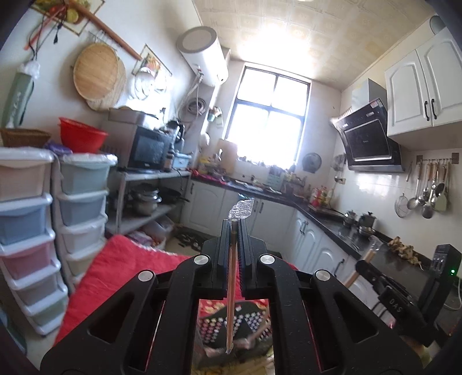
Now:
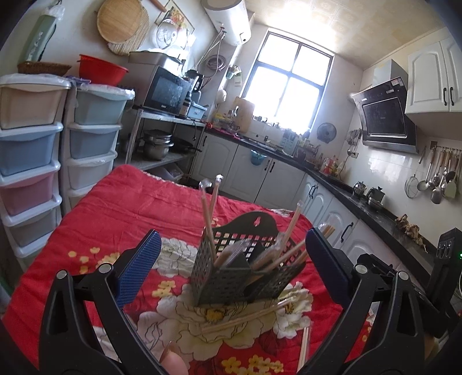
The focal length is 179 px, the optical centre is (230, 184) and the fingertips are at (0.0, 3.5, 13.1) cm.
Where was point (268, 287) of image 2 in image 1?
[256, 350]
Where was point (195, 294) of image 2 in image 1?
[195, 360]
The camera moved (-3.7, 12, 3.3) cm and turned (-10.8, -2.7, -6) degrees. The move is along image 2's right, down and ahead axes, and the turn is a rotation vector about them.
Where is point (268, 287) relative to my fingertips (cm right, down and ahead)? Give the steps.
In image 1: (256, 350)
Lens distortion: too large to triangulate
Estimated depth ≈ 27.6 cm
Right of the camera ≈ 6.9 cm
Down from the camera ≈ 18.6 cm
From the fingertips = (right, down, depth) − fingertips = (6.9, 18.6, 27.6) − (0.0, 3.5, 13.1) = (6.9, 15.1, 14.5) cm
Is that point where the fingertips would close? no
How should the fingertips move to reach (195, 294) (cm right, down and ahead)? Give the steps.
In image 1: (195, 360)
Lens distortion: too large to triangulate
Estimated depth ≈ 24.7 cm
Right of the camera ≈ -5.8 cm
Down from the camera ≈ 18.0 cm
From the fingertips = (right, down, depth) − fingertips = (-5.8, 18.0, 24.7) − (0.0, 3.5, 13.1) = (-5.8, 14.5, 11.6) cm
Is that point where the fingertips would close? no
